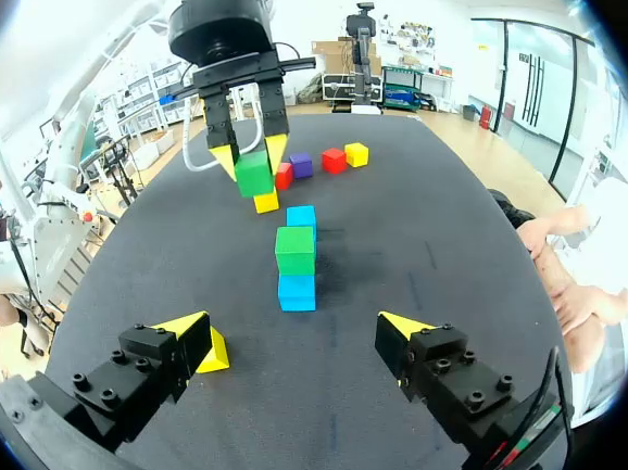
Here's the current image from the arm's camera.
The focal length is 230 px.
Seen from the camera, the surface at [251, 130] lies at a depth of 53.9 centimetres.
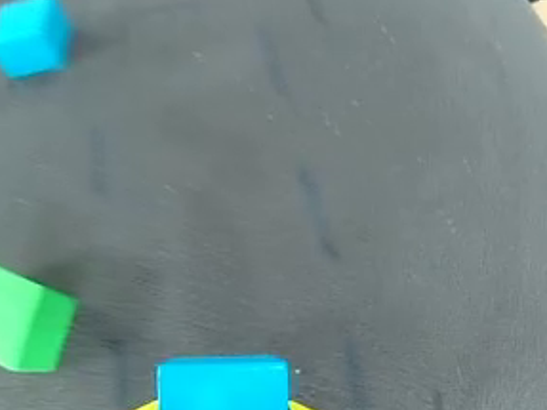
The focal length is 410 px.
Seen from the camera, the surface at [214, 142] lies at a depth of 16.3 centimetres.
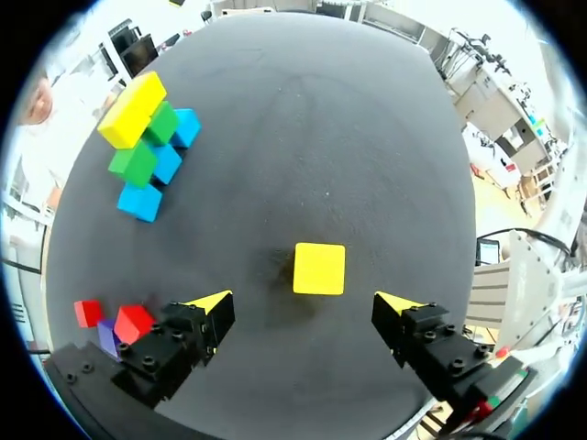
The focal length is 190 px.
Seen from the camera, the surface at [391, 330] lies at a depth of 7.9 centimetres.
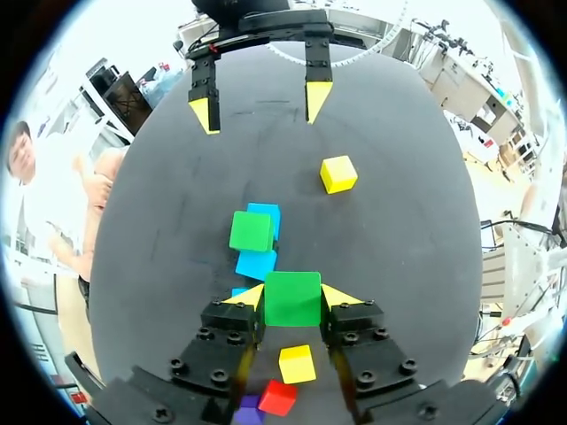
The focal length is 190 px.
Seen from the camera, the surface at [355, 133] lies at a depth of 24.7 centimetres.
